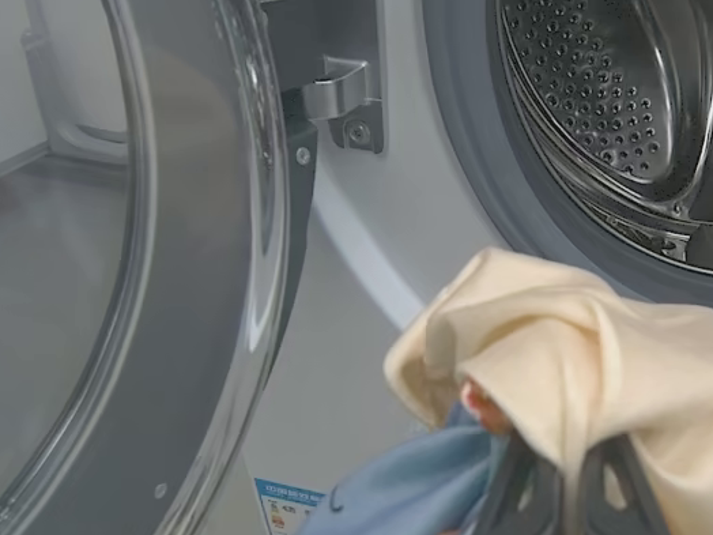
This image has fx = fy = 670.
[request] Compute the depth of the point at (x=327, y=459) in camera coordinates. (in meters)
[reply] 0.456 metres
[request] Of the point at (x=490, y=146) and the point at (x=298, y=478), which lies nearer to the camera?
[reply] The point at (x=490, y=146)
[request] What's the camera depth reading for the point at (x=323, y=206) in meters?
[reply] 0.371 metres
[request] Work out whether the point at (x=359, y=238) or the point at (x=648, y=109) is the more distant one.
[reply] The point at (x=648, y=109)
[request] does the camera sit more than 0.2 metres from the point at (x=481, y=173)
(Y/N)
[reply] Y
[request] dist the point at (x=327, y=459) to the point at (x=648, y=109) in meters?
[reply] 0.418 metres
